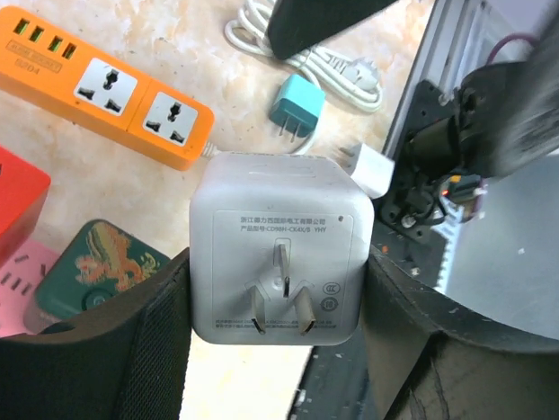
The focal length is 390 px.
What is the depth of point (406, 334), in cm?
9.3
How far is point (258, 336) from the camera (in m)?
0.13
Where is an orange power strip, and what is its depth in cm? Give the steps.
Location: (39, 64)
Opposite edges: (76, 123), (111, 56)
Size in the image = sqrt((111 - 76)**2 + (123 - 56)**2) = 76 px
Physical size ~ 5.5 cm
Distance from the camera = focal length * physical size / size in the image = 390 * 5.5 / 76 = 28.2 cm
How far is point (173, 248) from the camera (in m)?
0.31
